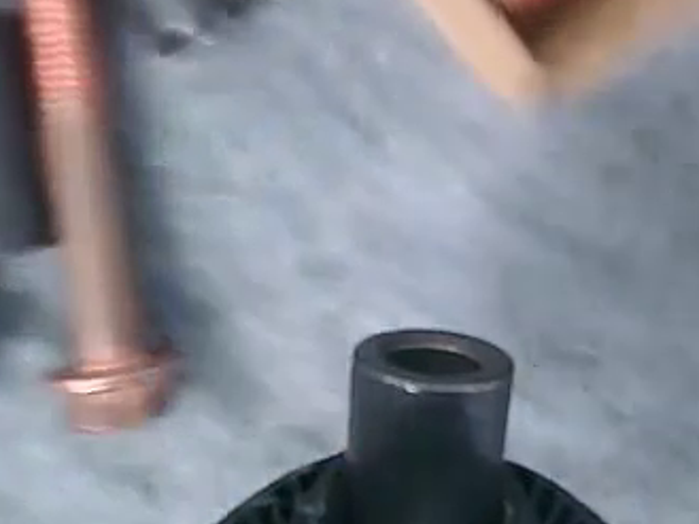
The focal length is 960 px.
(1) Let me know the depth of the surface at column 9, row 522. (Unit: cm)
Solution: 17.6 centimetres
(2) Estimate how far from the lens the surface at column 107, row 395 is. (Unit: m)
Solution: 0.152 metres
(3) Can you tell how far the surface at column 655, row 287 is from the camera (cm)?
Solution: 15.8 centimetres
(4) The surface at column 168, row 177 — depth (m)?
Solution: 0.162 metres
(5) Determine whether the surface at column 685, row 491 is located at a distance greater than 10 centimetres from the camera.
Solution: Yep
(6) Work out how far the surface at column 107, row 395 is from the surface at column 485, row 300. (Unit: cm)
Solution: 6.2 centimetres
